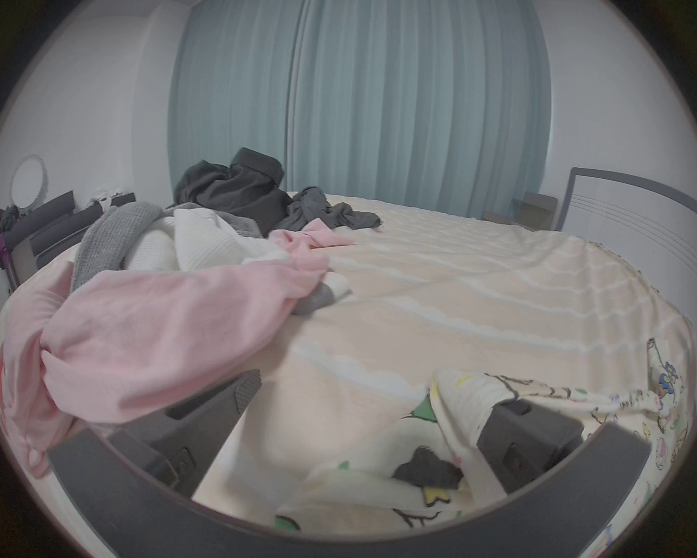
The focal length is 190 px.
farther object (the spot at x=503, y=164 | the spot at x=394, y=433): the spot at x=503, y=164
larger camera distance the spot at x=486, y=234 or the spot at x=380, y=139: the spot at x=380, y=139
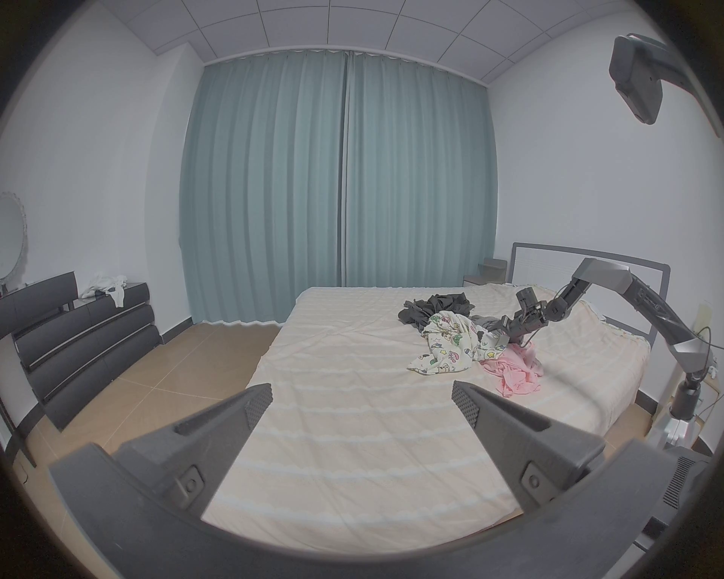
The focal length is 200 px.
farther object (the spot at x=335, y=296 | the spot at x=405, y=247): the spot at x=405, y=247
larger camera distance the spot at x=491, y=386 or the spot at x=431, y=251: the spot at x=431, y=251
